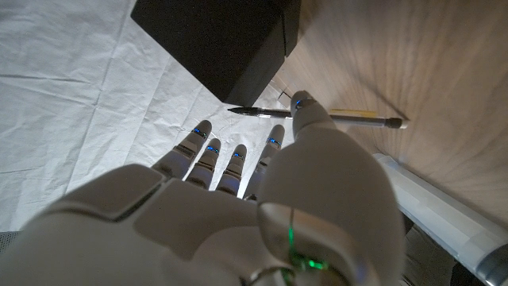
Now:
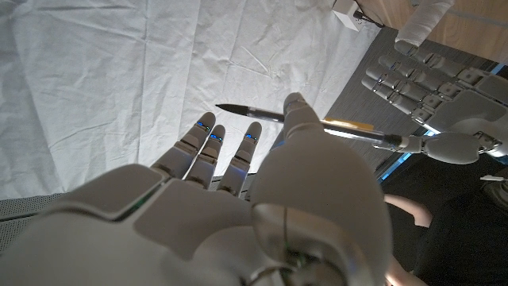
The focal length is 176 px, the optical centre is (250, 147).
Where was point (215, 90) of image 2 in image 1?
[163, 148]
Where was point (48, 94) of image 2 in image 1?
out of view
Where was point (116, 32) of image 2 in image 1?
[65, 98]
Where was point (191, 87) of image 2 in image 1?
[138, 144]
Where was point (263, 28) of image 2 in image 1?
[216, 107]
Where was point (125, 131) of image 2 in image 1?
[52, 177]
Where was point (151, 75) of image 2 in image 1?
[95, 132]
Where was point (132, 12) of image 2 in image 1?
[86, 85]
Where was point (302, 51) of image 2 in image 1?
[251, 126]
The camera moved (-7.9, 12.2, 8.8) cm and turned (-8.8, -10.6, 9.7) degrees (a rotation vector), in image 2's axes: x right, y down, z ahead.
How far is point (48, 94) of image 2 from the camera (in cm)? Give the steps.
Same point in image 1: out of view, so can't triangulate
Estimated depth ≈ 38.2 cm
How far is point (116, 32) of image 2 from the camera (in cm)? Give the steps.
Same point in image 1: (65, 98)
Lens distortion: small, but non-square pixels can throw off triangulation
Estimated depth ≈ 37.8 cm
